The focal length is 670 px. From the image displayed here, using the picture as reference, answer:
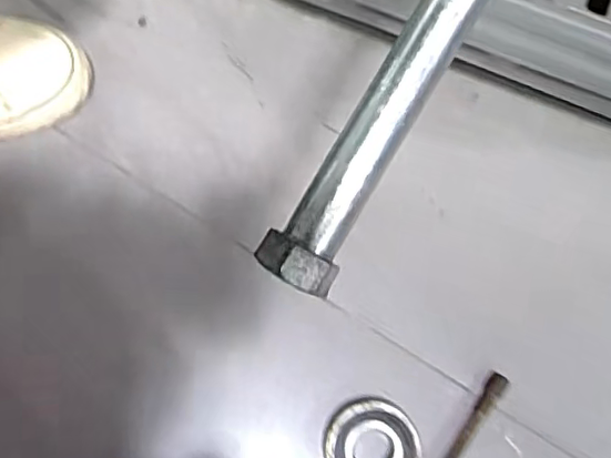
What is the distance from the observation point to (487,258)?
1.752ft

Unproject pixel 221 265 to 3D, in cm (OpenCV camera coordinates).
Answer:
(-6.6, 2.9, 53.3)

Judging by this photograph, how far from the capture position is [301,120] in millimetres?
559

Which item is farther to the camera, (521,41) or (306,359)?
(306,359)

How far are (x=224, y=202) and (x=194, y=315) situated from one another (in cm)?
9.3

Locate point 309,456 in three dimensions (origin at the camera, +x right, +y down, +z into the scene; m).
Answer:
(0.003, 0.162, 0.477)

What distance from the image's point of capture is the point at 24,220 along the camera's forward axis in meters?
0.536

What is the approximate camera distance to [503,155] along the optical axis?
0.554 metres

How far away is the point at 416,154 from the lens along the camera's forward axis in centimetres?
55.8

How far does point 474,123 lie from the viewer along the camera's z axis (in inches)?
22.28

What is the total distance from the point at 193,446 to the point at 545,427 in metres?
0.256

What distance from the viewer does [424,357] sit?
0.508 meters

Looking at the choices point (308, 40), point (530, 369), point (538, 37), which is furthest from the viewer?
point (308, 40)

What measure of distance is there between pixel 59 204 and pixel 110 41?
0.144 meters

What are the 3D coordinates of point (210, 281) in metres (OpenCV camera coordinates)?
(-0.075, 0.041, 0.533)

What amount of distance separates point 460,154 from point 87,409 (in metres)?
0.356

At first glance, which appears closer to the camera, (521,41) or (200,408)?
(521,41)

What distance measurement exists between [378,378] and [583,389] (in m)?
0.155

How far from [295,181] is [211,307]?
0.120 metres

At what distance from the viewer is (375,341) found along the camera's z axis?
0.512 metres

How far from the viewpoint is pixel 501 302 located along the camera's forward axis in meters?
0.525

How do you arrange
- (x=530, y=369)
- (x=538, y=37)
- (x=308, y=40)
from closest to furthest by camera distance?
(x=538, y=37) < (x=530, y=369) < (x=308, y=40)

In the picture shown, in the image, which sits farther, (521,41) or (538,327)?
(538,327)
